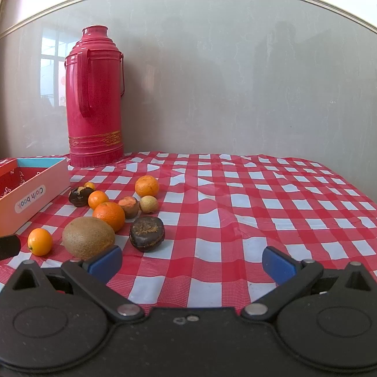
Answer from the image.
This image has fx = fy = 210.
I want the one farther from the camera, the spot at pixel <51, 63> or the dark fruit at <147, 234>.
The spot at pixel <51, 63>.
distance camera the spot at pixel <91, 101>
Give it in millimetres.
424 mm.
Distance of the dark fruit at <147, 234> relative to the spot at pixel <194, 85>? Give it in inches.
18.1 in.
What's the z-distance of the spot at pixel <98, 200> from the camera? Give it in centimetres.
29.2 cm.
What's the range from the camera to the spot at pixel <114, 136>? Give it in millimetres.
501 mm.
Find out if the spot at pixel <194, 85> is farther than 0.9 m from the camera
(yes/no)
No.
